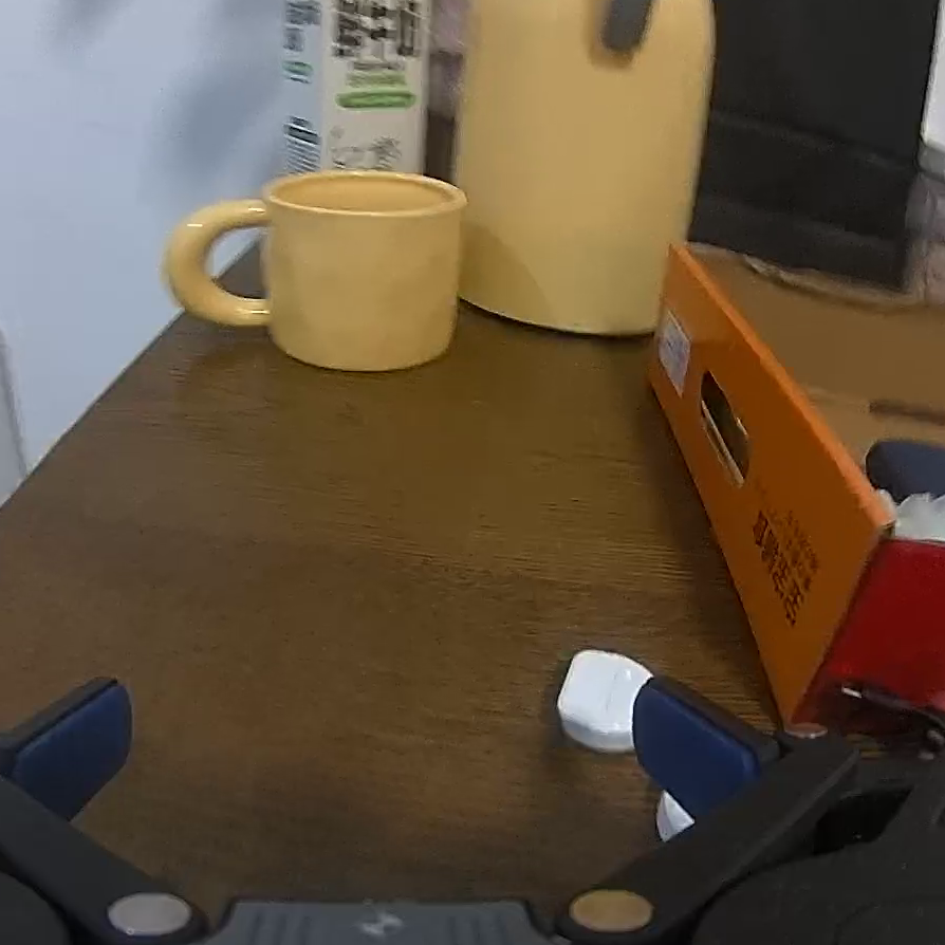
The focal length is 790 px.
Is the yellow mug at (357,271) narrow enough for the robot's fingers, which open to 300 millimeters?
Yes
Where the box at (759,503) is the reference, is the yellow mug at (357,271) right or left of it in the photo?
left
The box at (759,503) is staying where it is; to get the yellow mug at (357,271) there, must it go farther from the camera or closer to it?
closer
